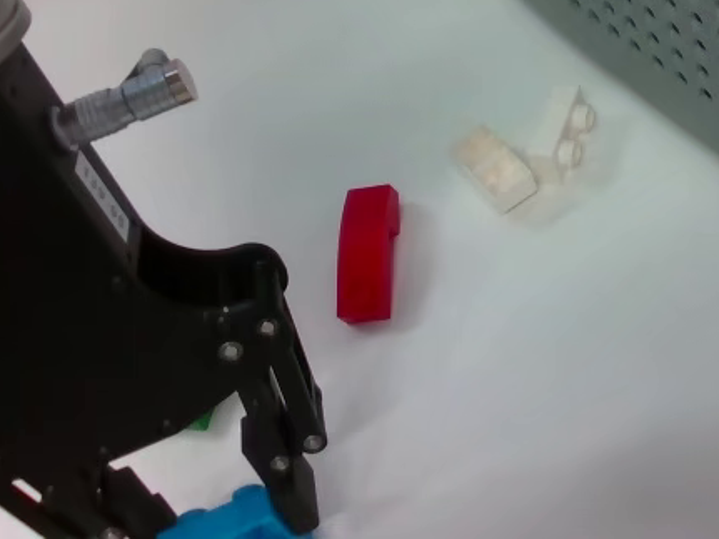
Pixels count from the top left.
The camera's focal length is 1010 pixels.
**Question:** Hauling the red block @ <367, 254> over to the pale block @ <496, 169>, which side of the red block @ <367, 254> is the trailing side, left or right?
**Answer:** left

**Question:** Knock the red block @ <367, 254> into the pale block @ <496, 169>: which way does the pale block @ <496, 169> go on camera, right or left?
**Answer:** right

